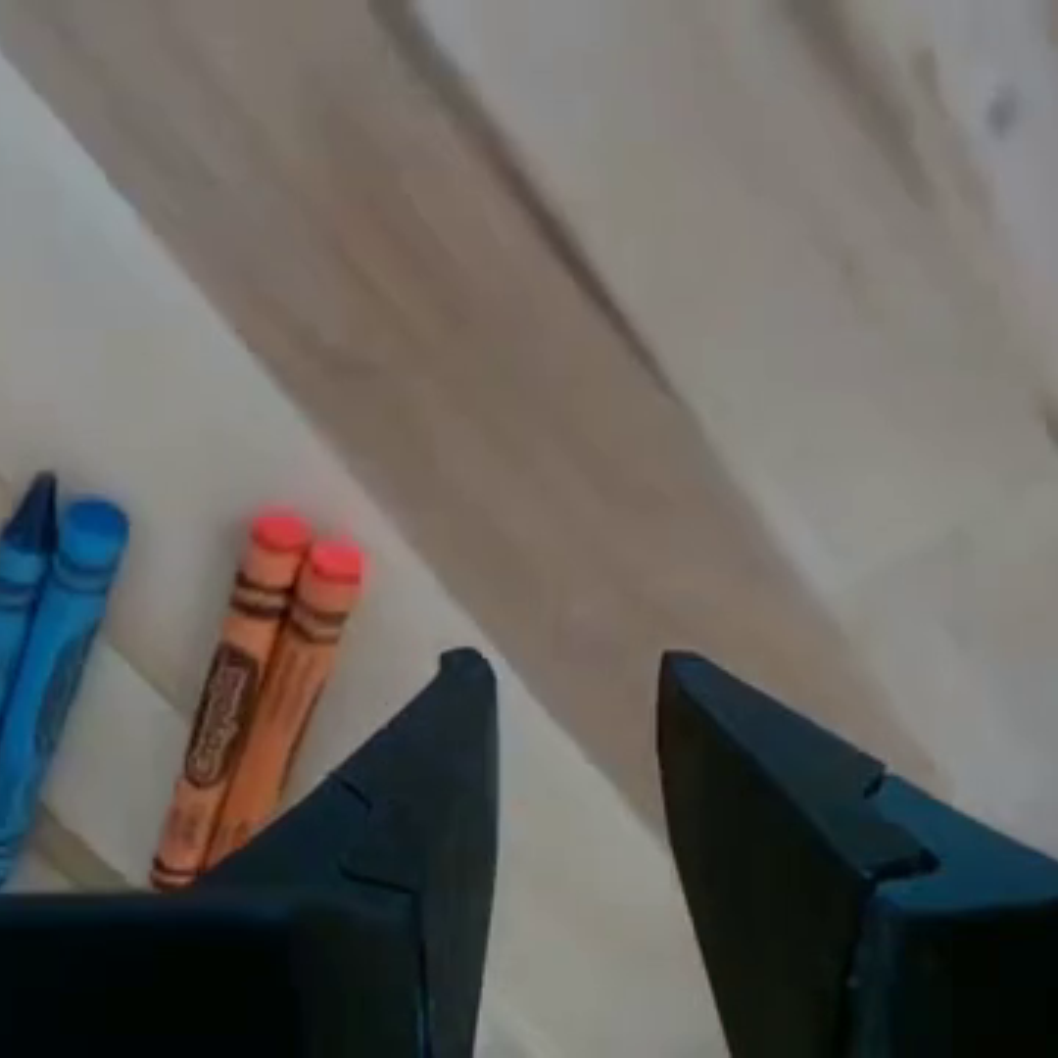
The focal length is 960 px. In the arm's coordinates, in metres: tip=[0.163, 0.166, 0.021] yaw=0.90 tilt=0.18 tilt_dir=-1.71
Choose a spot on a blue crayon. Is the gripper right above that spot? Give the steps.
Blue crayon: at (92, 533)
Going straight down, the gripper lands at: (608, 563)
Offset right in the picture ~ -0.074 m
Offset up in the picture ~ 0.004 m
Picture right, in the arm's axes = (cos(yaw), sin(yaw)) = (cos(0.90), sin(0.90)) = (0.622, 0.783)
Picture up, in the arm's axes = (-sin(yaw), cos(yaw)) = (-0.783, 0.622)
Move = offset right * picture right + offset up * picture up = -0.074 * (0.622, 0.783) + 0.004 * (-0.783, 0.622) = (-0.049, -0.055) m
New position = tip + move = (0.163, 0.166) + (-0.049, -0.055) = (0.114, 0.111) m
Length of the move = sqrt((-0.049)**2 + (-0.055)**2) = 0.074 m
Lined up (within 0.02 m)? 0.074 >= 0.02, so no
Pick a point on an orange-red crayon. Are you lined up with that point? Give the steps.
Orange-red crayon: at (283, 533)
Going straight down, the gripper lands at: (608, 563)
Offset right in the picture ~ -0.046 m
Offset up in the picture ~ 0.005 m
Picture right, in the arm's axes = (cos(yaw), sin(yaw)) = (cos(0.90), sin(0.90)) = (0.622, 0.783)
Picture up, in the arm's axes = (-sin(yaw), cos(yaw)) = (-0.783, 0.622)
Move = offset right * picture right + offset up * picture up = -0.046 * (0.622, 0.783) + 0.005 * (-0.783, 0.622) = (-0.033, -0.033) m
New position = tip + move = (0.163, 0.166) + (-0.033, -0.033) = (0.130, 0.133) m
Length of the move = sqrt((-0.033)**2 + (-0.033)**2) = 0.047 m
Lined up (within 0.02 m)? 0.047 >= 0.02, so no
